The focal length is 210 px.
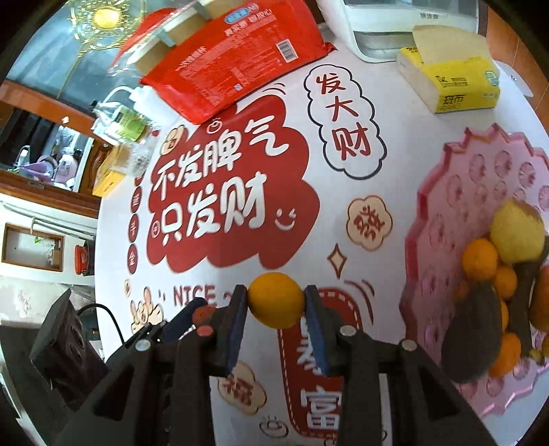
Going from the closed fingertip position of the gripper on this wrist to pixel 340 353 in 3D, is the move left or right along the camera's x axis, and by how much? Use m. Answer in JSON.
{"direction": "right", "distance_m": 0.023}

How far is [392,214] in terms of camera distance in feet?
0.625

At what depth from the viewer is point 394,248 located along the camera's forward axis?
0.185 metres

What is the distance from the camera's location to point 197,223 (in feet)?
0.973

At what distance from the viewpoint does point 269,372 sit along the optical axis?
21.6 cm

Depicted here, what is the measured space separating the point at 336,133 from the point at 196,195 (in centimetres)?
22.3

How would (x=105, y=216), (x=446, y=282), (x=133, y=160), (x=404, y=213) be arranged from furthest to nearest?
(x=105, y=216)
(x=133, y=160)
(x=404, y=213)
(x=446, y=282)

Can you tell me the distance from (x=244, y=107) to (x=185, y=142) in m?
0.136

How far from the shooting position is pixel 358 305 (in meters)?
0.192

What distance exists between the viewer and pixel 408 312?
11.4 centimetres

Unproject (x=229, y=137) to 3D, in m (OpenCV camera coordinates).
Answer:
(-0.072, -0.157, 0.300)

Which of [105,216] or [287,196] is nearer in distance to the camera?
[287,196]

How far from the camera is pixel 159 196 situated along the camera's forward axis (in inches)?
13.97

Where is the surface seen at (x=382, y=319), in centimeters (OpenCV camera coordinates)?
(10.8, 8.3, 17.9)

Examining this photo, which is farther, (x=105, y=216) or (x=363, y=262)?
(x=105, y=216)

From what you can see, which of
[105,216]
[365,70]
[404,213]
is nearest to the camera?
[404,213]

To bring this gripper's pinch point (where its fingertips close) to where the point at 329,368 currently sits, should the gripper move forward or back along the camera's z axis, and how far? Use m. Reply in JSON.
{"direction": "back", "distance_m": 0.067}

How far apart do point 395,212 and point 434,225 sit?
63 millimetres

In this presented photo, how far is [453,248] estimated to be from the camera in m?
0.142

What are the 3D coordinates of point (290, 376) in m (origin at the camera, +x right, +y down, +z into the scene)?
(0.018, 0.164, 0.205)

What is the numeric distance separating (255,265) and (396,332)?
17.7cm

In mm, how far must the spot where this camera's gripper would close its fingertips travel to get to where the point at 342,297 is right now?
101

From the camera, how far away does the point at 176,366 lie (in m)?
0.054

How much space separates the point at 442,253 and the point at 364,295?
88 millimetres

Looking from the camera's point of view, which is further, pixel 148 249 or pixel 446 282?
pixel 148 249

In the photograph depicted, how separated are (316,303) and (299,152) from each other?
202mm

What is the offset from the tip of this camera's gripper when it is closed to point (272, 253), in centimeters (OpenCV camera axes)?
(-0.4, -1.7, 11.0)
